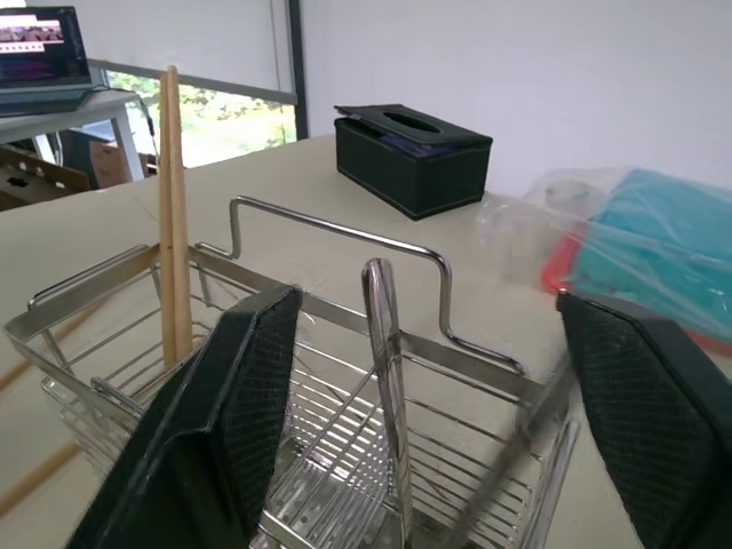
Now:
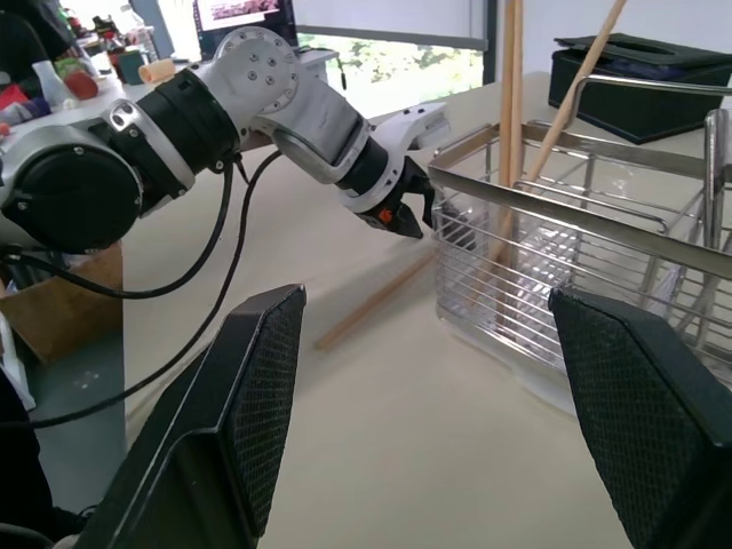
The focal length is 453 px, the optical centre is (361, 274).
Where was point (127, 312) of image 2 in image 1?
out of view
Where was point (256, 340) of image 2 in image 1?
on the gripper
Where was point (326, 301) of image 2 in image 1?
out of view
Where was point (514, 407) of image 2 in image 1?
out of view
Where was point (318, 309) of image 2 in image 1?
out of view
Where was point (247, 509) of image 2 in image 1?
on the gripper
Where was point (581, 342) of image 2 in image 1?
on the gripper
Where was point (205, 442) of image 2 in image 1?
on the gripper
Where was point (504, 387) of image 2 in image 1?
out of view
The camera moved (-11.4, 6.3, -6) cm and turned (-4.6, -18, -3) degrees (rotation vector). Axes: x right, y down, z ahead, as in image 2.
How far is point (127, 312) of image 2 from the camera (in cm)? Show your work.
In image 1: out of view, so can't triangulate
Estimated depth ≈ 42.4 cm
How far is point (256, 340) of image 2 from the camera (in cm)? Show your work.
In image 1: it moves with the camera, so can't triangulate
Estimated depth ≈ 7.1 cm
